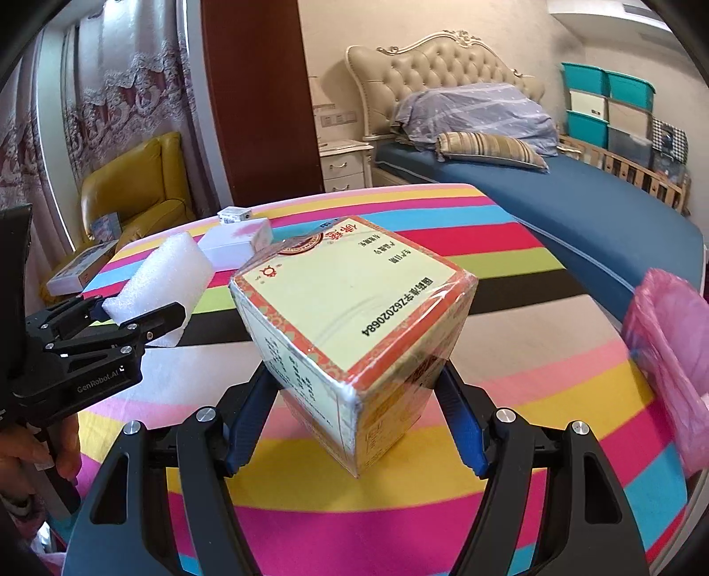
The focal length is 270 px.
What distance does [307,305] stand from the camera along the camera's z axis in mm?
74

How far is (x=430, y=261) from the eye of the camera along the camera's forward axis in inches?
3.40

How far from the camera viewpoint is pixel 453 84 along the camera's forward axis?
1.545 metres

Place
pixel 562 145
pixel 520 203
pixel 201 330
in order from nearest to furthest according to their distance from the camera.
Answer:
1. pixel 201 330
2. pixel 520 203
3. pixel 562 145

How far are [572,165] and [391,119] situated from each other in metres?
1.303

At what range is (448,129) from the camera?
52.16 inches

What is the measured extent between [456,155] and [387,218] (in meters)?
0.999

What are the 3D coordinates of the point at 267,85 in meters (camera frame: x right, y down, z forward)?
(-0.234, -0.545, 0.534)

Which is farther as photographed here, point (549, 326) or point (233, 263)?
point (233, 263)

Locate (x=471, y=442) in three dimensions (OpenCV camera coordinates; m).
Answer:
(0.035, 0.046, 0.069)

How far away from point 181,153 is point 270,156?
43.46 inches

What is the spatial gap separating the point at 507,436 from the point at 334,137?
2.018 metres

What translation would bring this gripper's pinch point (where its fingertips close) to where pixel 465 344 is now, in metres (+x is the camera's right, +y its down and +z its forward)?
(0.077, 0.000, 0.054)

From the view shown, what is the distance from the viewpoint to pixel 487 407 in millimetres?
77

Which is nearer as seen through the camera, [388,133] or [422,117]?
[422,117]

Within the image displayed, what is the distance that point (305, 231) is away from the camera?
35.7 centimetres

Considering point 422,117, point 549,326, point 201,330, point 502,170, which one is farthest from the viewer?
point 422,117

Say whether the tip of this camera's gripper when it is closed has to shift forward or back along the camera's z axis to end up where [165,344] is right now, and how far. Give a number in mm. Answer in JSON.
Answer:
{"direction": "forward", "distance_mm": 30}

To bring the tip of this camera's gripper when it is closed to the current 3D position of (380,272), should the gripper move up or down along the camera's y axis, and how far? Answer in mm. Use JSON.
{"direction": "up", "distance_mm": 43}

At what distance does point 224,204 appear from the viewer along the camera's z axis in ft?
4.778

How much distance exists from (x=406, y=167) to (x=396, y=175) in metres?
0.132

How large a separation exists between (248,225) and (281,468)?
0.892ft

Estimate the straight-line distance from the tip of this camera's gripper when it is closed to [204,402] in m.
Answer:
0.122

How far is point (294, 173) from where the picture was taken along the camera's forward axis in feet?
2.309

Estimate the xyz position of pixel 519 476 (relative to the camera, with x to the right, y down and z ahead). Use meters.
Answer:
(0.039, 0.043, 0.045)

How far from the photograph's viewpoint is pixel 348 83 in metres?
1.486

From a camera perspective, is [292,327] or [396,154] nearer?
[292,327]
